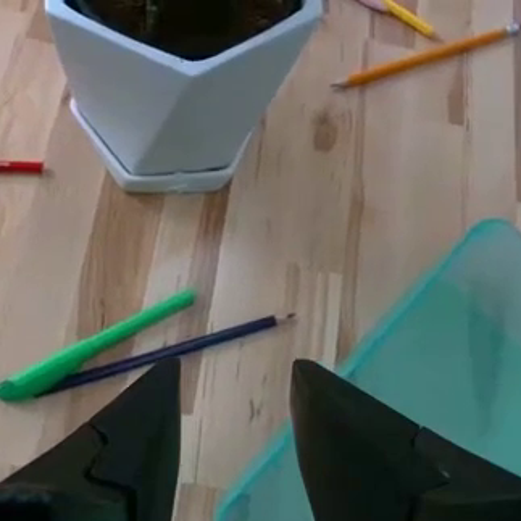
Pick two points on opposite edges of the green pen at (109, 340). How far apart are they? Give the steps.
Actual span: about 13.5 cm
Endpoints: (1, 398), (196, 294)
Span in pixels = sqrt((196 - 1)^2 + (398 - 294)^2) = 221 px
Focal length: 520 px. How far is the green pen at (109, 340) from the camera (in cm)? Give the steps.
Depth = focal length * actual span / span in pixels = 520 * 13.5 / 221 = 31.8 cm
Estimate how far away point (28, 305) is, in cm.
33.1
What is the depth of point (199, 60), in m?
0.253
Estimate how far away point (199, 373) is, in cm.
33.3
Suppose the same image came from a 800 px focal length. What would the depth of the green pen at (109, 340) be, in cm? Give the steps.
Depth = focal length * actual span / span in pixels = 800 * 13.5 / 221 = 48.9 cm
